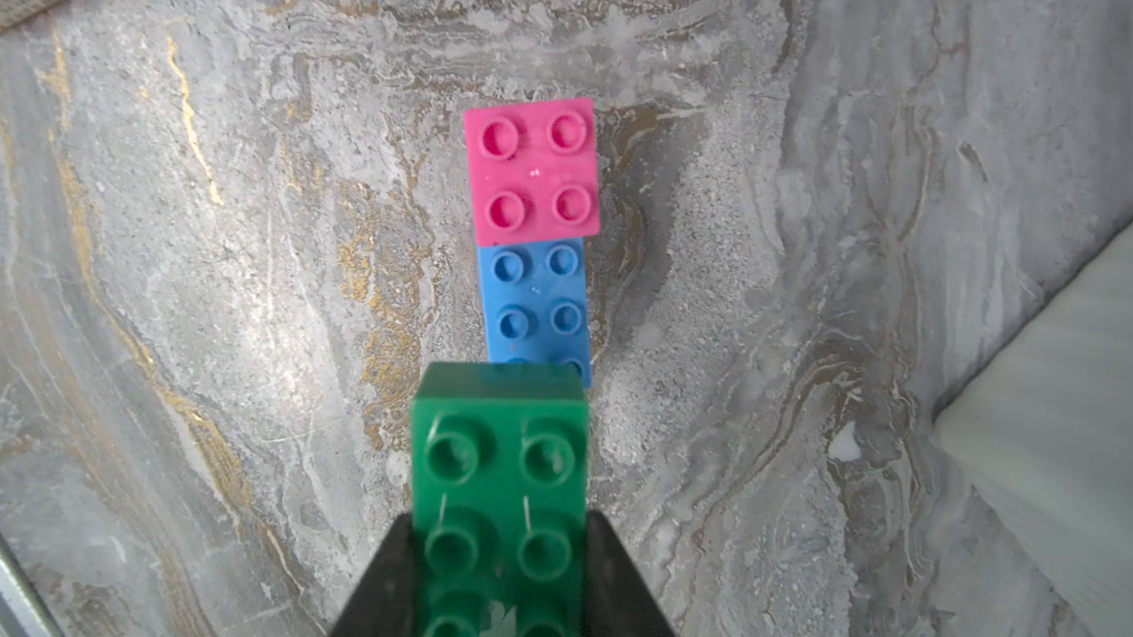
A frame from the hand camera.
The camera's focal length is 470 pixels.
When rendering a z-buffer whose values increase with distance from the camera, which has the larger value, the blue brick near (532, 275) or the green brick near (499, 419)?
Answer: The blue brick
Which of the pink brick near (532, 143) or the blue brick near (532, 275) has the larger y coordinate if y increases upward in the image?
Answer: The pink brick
